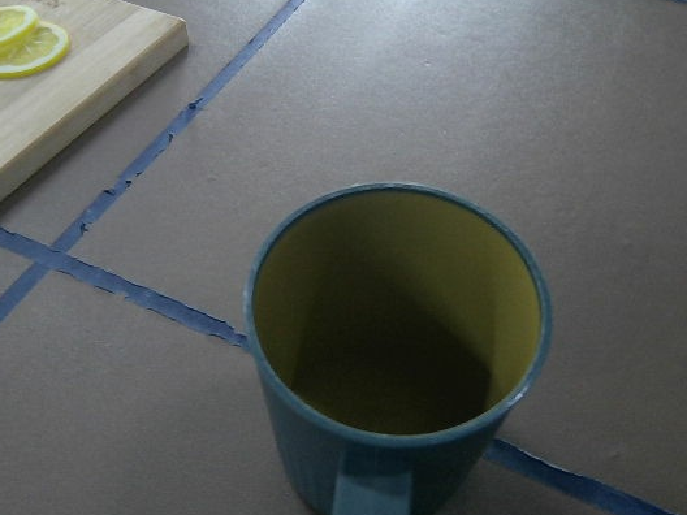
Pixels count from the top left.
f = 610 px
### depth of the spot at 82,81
~34.9 centimetres

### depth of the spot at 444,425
~23.3 centimetres

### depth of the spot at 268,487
~22.4 centimetres

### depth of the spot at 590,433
~24.0 centimetres

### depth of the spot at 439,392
~23.8 centimetres

